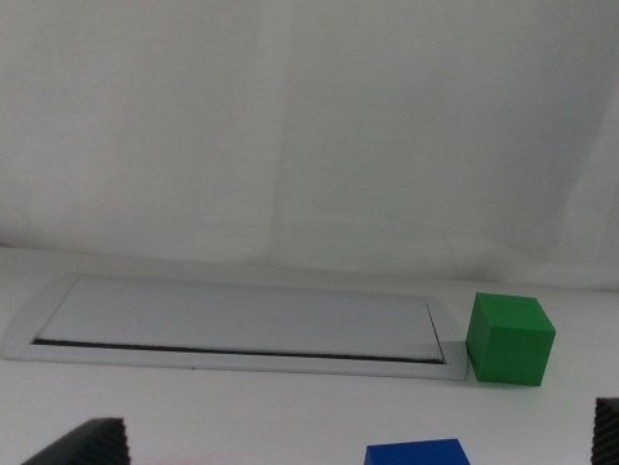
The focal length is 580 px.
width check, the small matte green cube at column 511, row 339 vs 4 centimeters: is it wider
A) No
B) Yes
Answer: B)
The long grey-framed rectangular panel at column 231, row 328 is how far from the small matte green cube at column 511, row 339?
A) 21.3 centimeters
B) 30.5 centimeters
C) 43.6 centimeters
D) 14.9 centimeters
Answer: A)
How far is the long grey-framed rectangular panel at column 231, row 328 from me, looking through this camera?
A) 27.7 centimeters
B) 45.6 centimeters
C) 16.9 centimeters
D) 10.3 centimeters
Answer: B)
